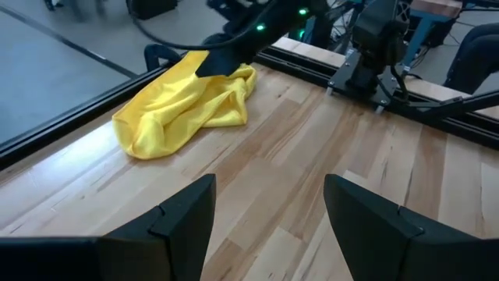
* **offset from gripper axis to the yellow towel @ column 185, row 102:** 13 cm to the left, then 3 cm down
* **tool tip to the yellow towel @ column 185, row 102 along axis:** 35 cm
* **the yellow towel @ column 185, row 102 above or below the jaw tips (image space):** above
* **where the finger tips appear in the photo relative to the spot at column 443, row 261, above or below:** above
